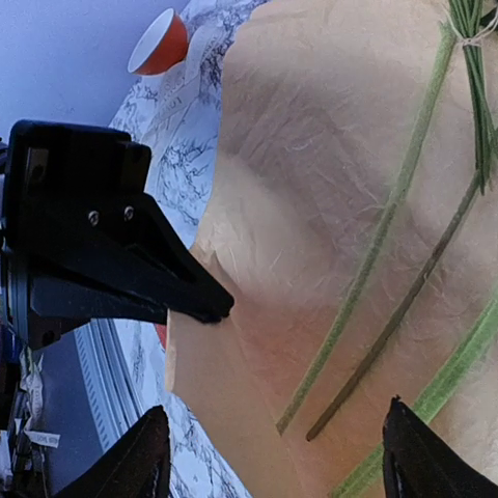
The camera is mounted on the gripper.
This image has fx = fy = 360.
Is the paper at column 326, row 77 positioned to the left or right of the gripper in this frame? Going by the photo, right.
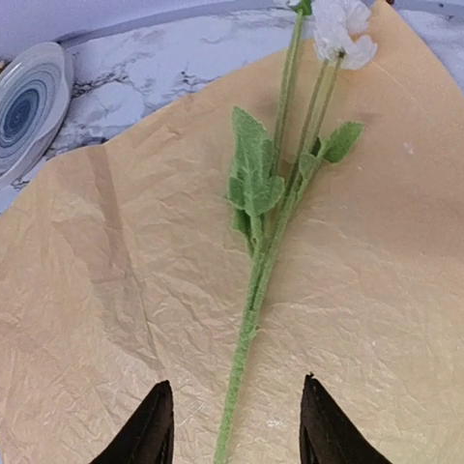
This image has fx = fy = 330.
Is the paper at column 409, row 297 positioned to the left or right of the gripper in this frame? Going by the photo, right.
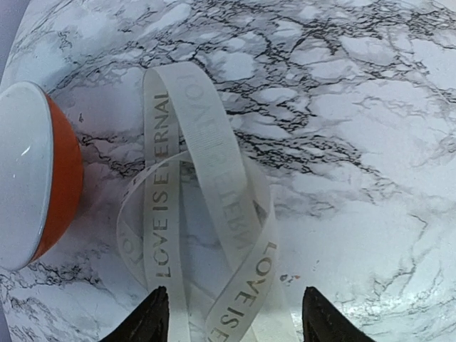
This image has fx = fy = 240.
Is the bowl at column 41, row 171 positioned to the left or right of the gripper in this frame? Going by the photo, left.
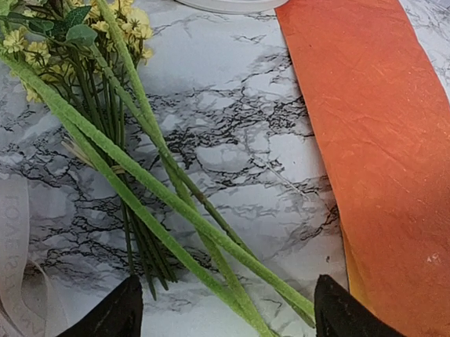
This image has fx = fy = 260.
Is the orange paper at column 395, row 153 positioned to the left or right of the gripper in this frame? Going by the photo, right.
